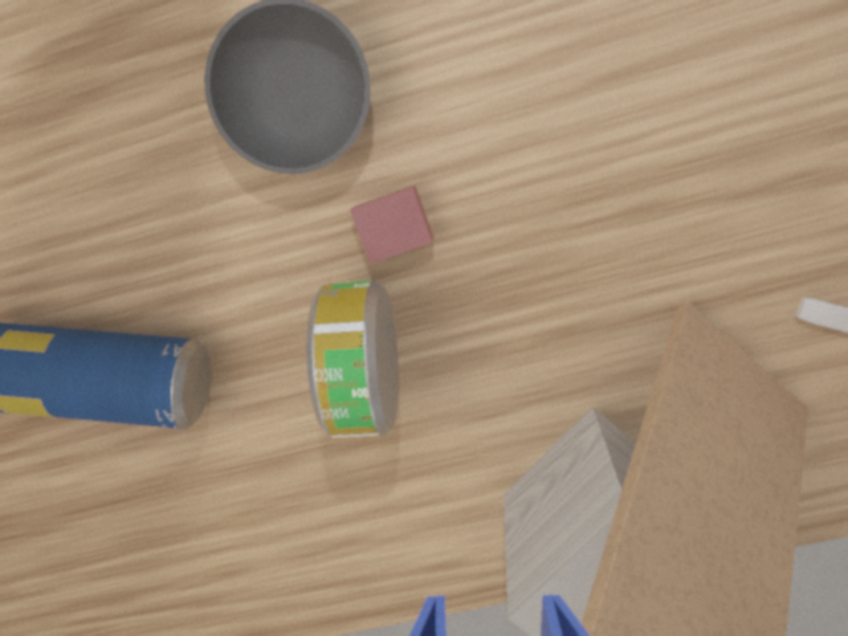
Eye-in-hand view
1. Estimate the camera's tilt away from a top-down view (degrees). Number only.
16
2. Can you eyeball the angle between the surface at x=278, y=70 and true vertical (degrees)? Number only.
90
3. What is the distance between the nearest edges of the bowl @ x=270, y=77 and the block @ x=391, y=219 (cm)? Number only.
2.8
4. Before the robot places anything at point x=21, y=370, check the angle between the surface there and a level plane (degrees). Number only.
21
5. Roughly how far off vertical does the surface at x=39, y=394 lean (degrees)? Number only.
82
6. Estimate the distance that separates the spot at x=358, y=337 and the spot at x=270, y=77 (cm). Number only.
15.6
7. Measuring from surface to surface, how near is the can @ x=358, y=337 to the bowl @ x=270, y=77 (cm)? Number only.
6.0
